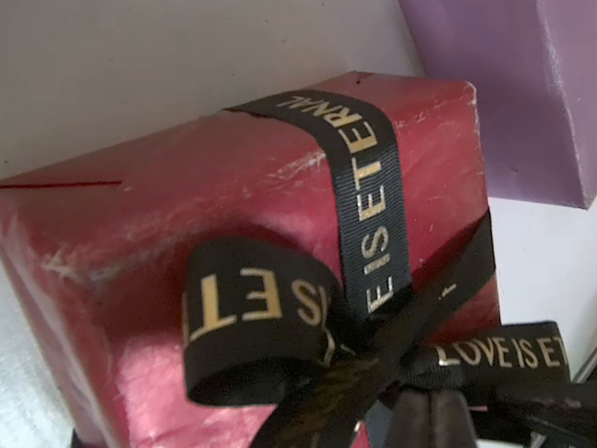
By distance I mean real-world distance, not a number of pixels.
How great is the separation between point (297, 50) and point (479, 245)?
10.6cm

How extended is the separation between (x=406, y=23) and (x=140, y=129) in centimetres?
13.0

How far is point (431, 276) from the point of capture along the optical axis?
0.550ft

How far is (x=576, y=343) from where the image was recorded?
0.40 metres

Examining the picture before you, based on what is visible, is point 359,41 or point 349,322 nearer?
point 349,322

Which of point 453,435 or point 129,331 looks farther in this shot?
point 129,331

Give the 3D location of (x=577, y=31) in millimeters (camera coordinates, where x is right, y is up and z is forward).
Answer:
(122, 79, 187)

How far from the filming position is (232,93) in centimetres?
19.6

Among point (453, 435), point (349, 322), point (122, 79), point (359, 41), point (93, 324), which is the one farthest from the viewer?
point (359, 41)

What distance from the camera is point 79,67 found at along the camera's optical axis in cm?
17.1

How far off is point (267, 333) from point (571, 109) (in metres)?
0.16

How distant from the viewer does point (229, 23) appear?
190 millimetres

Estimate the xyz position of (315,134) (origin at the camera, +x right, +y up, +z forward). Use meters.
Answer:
(0.006, 0.024, 0.140)

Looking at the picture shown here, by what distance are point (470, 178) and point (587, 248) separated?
28.8 cm

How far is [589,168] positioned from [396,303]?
131mm

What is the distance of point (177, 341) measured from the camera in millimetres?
128

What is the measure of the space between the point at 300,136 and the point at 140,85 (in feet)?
0.23

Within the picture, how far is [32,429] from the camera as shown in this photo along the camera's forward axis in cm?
19.1

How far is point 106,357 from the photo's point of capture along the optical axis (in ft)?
0.39

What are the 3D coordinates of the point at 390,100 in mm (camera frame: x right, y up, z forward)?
(30, 38, 157)

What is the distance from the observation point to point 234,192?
12.5 cm

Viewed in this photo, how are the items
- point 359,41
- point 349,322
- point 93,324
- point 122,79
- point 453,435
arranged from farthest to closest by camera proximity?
point 359,41
point 122,79
point 349,322
point 93,324
point 453,435

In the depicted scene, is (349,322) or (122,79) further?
(122,79)
